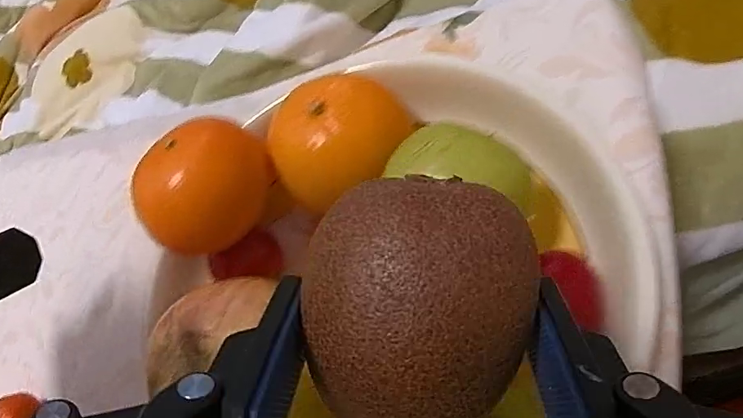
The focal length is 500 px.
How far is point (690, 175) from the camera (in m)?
0.32
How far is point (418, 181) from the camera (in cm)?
10.7
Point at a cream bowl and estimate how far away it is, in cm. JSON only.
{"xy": [438, 86], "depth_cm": 20.9}
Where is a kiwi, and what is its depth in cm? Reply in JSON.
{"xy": [420, 292], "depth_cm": 9.0}
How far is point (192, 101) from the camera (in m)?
0.52
